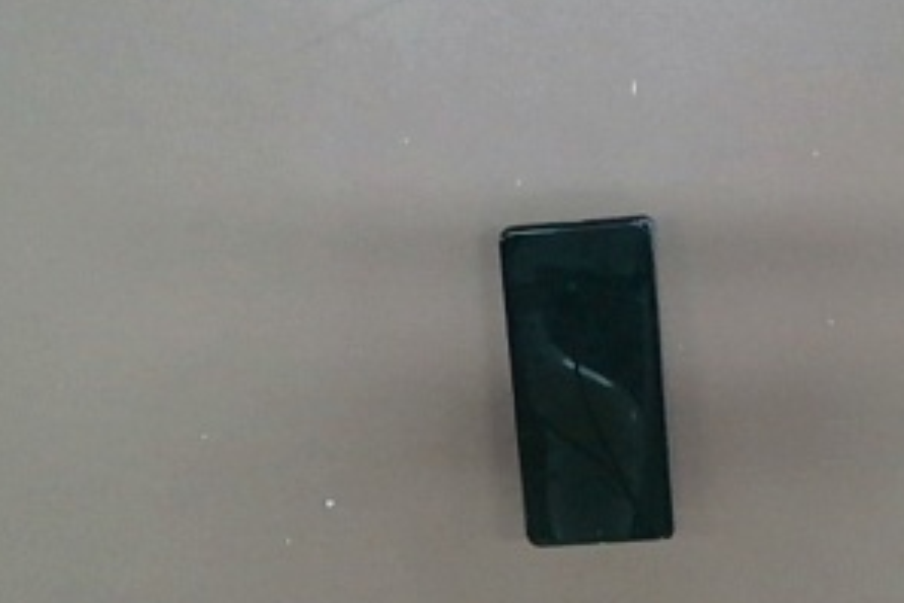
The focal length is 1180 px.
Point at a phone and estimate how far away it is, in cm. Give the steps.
Pixel: (579, 281)
Endpoints: (575, 223), (597, 539)
Apparent size = √((597 - 575)² + (539 - 223)²) = 317 px
Real size ≈ 15.3 cm
Distance = focal length × real size / apparent size = 1180 × 15.3 / 317 = 57.0 cm
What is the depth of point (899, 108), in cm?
54.0
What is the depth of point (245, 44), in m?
0.539
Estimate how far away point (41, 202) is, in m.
0.553
